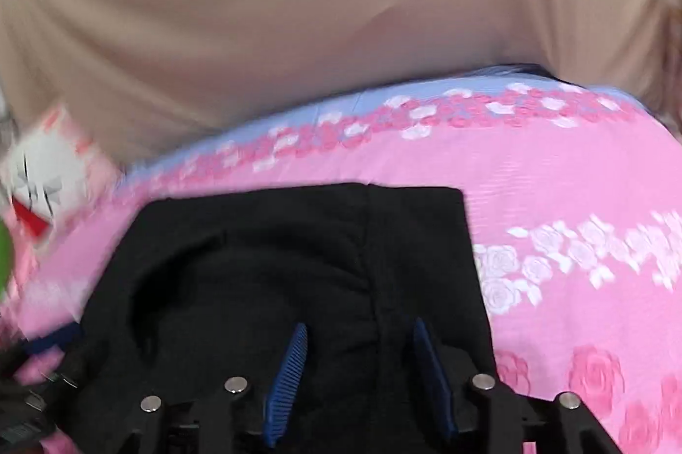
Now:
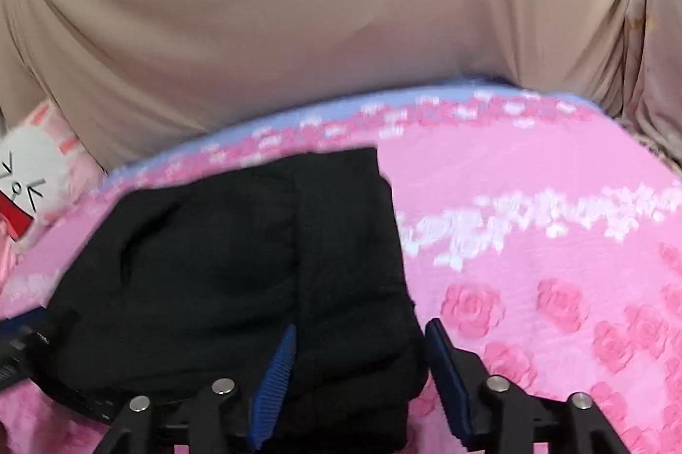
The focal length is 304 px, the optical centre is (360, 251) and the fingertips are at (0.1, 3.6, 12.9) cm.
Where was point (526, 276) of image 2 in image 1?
[562, 343]
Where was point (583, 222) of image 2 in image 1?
[631, 263]
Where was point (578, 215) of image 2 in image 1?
[626, 254]
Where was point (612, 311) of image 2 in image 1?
[649, 386]
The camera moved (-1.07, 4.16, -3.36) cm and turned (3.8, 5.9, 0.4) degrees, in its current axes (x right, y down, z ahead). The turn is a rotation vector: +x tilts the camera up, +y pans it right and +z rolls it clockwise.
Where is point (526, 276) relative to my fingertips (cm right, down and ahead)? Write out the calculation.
In image 1: (562, 343)
Lens distortion: too large to triangulate
Estimated depth ≈ 17.6 cm
Right of the camera ≈ 10.8 cm
Down from the camera ≈ 1.6 cm
From the fingertips = (right, down, depth) − fingertips = (10.8, 1.6, 17.6) − (0.1, 3.6, 12.9) = (10.7, -2.0, 4.7) cm
Would the fingertips close on that exact spot? no
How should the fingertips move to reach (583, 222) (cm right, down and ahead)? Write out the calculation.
In image 1: (631, 263)
Lens distortion: too large to triangulate
Estimated depth ≈ 20.1 cm
Right of the camera ≈ 18.6 cm
Down from the camera ≈ -2.4 cm
From the fingertips = (right, down, depth) − fingertips = (18.6, -2.4, 20.1) − (0.1, 3.6, 12.9) = (18.5, -6.0, 7.2) cm
Would the fingertips close on that exact spot? no
